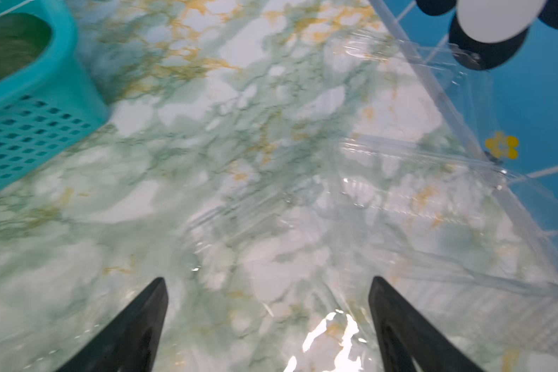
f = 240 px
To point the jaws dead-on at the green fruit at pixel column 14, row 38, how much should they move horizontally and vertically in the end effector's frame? Left 0.198 m and up 0.082 m.
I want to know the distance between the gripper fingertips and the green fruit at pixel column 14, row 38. ~0.258 m.
